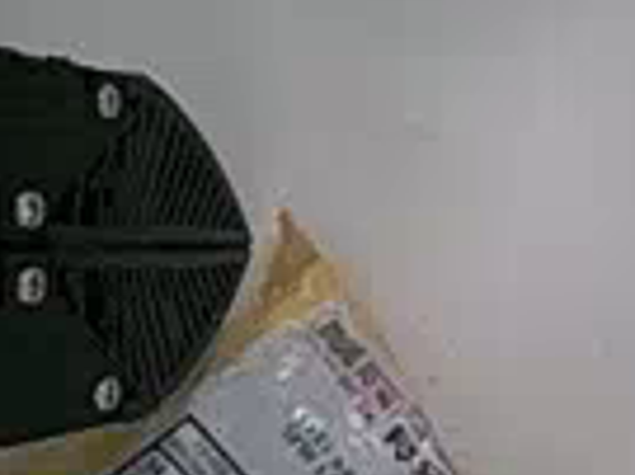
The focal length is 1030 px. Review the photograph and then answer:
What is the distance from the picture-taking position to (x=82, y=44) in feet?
0.82

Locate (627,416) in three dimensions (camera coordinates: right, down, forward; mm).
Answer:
(100, 59, 320)

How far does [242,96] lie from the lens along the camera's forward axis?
0.27 m

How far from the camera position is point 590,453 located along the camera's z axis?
31.0 cm

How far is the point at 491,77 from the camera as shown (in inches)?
12.20

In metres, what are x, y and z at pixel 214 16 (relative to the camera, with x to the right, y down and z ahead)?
(-0.024, -0.055, 0.266)

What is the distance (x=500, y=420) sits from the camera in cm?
29.4

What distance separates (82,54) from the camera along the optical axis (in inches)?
9.79

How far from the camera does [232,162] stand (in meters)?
0.26

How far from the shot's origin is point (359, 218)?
0.28 m

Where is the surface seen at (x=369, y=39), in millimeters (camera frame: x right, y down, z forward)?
(15, -55, 289)

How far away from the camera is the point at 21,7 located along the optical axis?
24.3 cm
